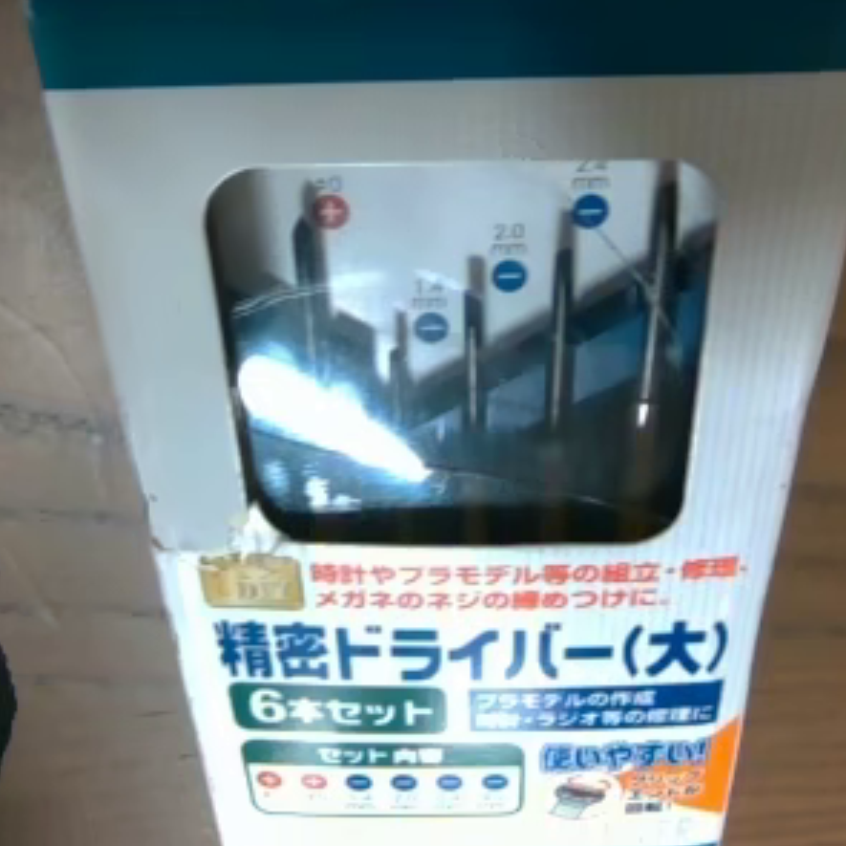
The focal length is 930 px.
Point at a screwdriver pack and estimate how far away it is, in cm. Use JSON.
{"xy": [463, 78], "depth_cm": 8.2}
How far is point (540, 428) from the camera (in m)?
0.10
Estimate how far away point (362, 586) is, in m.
0.11
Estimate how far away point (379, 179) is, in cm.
9.2
